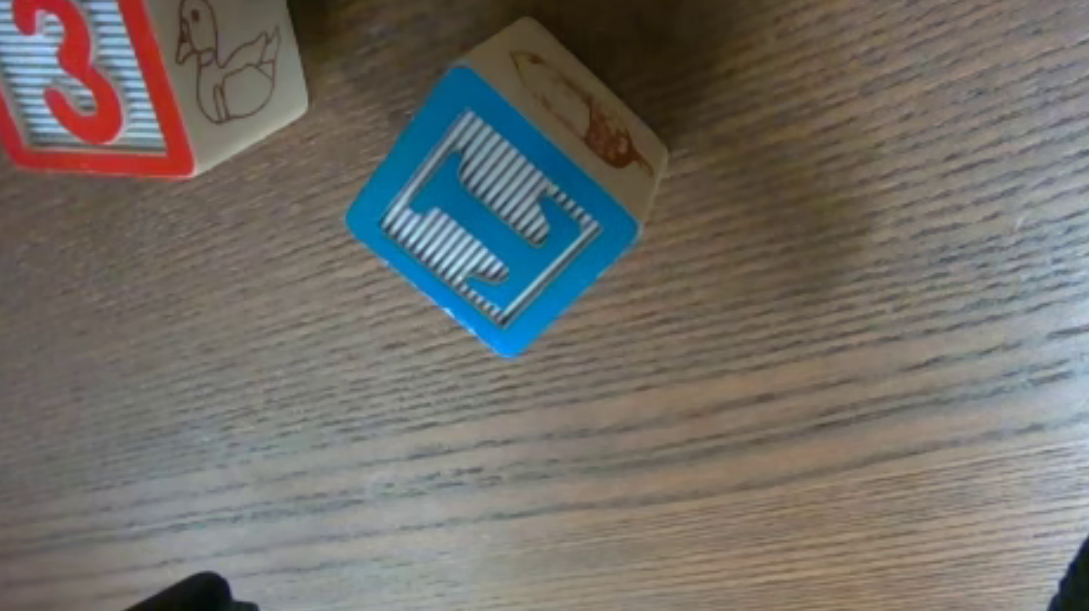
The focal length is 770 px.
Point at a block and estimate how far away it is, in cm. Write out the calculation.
Position in the image: (505, 202)
Opposite edges: (424, 107), (600, 273)
Size in the image = sqrt((600 - 424)**2 + (273 - 107)**2) = 242 px
True size ~ 2.9 cm
Depth = focal length * true size / size in the image = 770 * 2.9 / 242 = 9.2 cm
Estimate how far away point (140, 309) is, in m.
0.160
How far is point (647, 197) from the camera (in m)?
0.100
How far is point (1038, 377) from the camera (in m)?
0.131
